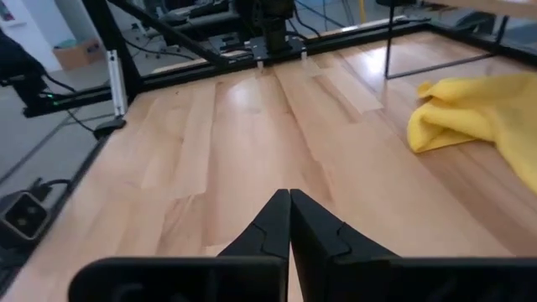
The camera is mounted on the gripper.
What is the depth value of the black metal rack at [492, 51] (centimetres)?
Around 49.6 cm.
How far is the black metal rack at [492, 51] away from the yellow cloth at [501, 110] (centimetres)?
About 27.5 cm, straight-line.
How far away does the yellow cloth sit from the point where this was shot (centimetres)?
Estimated at 30.9 cm.
